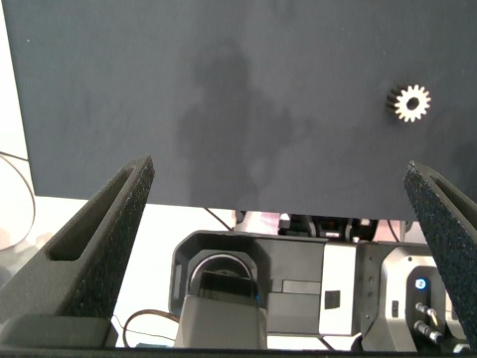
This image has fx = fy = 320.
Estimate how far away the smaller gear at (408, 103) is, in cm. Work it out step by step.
True span ≈ 4.0 cm
Edge pixels: (407, 87), (411, 121)
Span in the image = √((411 - 407)² + (121 - 87)²) = 34 px
Depth = focal length · true span / span in the image = 320 · 4.0 / 34 = 37.6 cm
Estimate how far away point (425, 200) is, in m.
0.11
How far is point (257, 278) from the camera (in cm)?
49.1
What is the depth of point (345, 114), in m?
0.39
